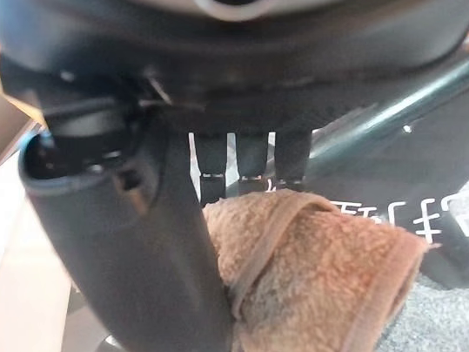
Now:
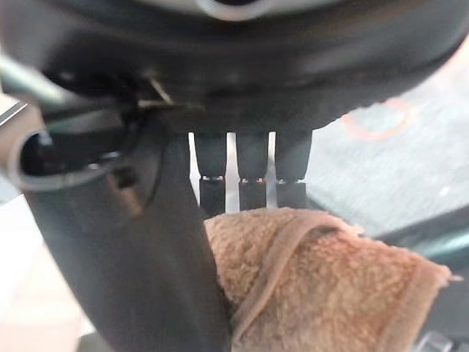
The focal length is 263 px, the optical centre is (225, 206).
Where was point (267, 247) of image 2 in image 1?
moved
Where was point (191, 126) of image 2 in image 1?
on the gripper
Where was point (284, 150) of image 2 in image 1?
on the gripper
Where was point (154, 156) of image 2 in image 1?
on the gripper
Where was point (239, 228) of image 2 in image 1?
moved
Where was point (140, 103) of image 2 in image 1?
on the gripper
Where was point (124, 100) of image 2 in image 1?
on the gripper
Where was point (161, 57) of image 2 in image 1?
on the gripper
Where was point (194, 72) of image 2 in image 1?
on the gripper
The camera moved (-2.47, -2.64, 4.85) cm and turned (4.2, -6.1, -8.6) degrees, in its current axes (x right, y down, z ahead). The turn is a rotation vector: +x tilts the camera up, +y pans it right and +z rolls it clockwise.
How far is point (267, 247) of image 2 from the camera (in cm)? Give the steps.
Same point in image 1: it moved, so can't triangulate
Depth ~ 7.6 cm
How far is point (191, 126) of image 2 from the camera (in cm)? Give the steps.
Same point in image 1: it moves with the camera, so can't triangulate
Depth ~ 6.2 cm
